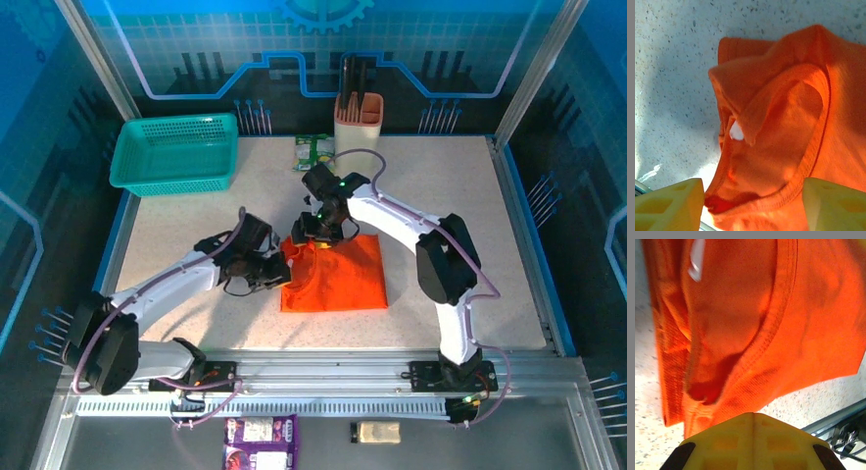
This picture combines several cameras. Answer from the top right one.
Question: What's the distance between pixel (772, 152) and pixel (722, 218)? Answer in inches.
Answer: My estimate is 3.6 in.

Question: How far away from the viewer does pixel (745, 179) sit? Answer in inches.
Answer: Roughly 7.2 in from the viewpoint.

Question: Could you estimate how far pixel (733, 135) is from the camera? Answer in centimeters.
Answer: I'd estimate 17.2 cm.

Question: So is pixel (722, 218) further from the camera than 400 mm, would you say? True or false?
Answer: false

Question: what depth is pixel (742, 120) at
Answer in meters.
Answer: Maybe 0.106 m.

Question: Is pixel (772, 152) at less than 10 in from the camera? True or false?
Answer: true

